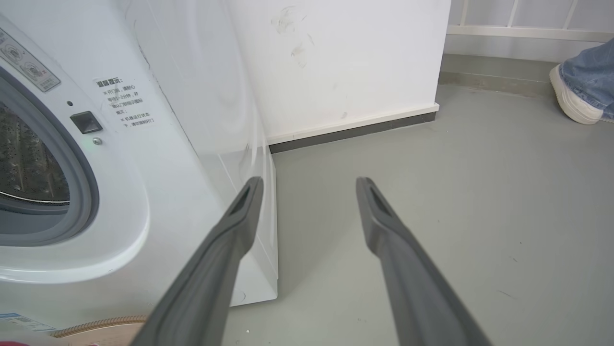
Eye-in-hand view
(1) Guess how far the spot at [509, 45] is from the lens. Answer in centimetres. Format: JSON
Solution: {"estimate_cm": 115.4}
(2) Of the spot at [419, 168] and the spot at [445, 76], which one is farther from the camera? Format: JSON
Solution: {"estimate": "spot at [445, 76]"}
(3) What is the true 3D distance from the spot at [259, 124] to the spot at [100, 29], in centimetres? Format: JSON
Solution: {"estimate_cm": 57.3}
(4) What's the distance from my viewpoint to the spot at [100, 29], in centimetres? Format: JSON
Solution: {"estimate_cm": 17.9}
